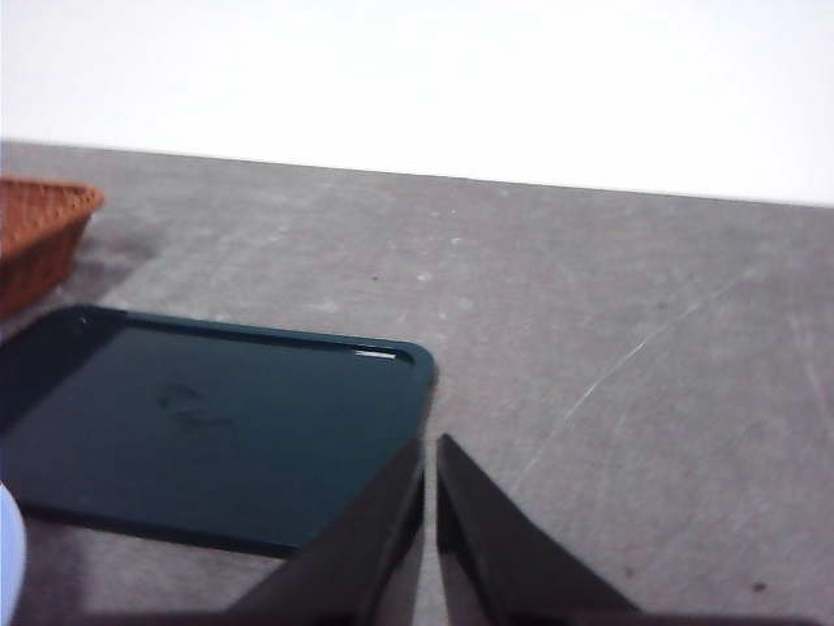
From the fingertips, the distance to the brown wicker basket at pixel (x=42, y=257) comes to 15.6 in.
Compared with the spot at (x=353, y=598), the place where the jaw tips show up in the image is higher.
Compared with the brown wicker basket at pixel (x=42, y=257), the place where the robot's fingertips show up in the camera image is lower.
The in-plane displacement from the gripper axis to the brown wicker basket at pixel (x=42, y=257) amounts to 10.5 in to the left and 1.6 in down.
